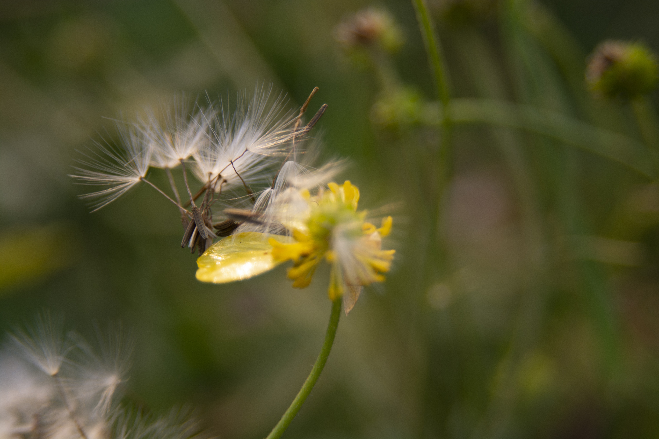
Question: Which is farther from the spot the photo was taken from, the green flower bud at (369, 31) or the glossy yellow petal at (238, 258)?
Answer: the green flower bud

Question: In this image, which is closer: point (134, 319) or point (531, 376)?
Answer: point (531, 376)

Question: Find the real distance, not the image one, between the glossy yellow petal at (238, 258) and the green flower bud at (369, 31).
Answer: roughly 51mm

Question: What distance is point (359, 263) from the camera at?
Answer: roughly 57mm

